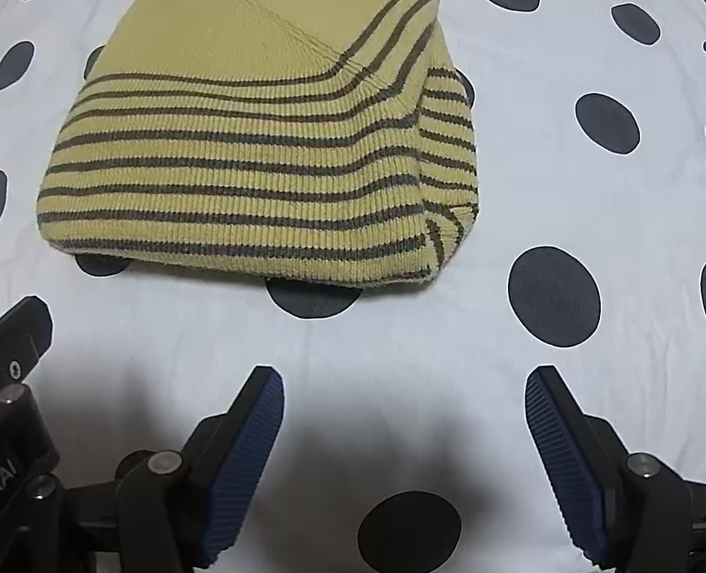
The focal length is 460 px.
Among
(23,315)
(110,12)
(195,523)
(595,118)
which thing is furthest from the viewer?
(110,12)

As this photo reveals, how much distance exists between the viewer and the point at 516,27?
34.5 centimetres

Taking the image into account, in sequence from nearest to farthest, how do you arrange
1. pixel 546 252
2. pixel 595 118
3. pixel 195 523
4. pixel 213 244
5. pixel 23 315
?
pixel 195 523
pixel 23 315
pixel 213 244
pixel 546 252
pixel 595 118

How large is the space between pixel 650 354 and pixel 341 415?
19.2cm

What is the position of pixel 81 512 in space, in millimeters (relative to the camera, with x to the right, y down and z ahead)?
(-54, 44, 70)

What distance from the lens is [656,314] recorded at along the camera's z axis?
0.812 feet

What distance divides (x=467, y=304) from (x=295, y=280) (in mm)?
99

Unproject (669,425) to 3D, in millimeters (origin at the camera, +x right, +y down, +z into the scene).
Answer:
(195, 92, 227)

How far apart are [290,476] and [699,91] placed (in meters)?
0.494

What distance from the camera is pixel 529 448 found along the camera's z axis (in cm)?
23.3

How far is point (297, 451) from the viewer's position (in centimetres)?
23.3

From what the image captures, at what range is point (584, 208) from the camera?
10.95 inches

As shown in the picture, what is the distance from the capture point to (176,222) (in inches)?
9.12

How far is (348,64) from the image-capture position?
0.823ft

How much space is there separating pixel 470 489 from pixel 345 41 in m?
0.281

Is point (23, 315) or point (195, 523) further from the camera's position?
point (23, 315)

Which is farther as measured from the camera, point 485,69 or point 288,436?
point 485,69

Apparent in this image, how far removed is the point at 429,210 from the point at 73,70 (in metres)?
0.349

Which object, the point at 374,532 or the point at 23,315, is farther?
the point at 374,532

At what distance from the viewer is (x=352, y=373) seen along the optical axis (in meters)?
0.244

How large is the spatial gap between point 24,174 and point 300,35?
24.3cm

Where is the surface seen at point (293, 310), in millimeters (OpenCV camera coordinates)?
(-34, 14, 256)

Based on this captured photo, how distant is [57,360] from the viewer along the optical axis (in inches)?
9.54
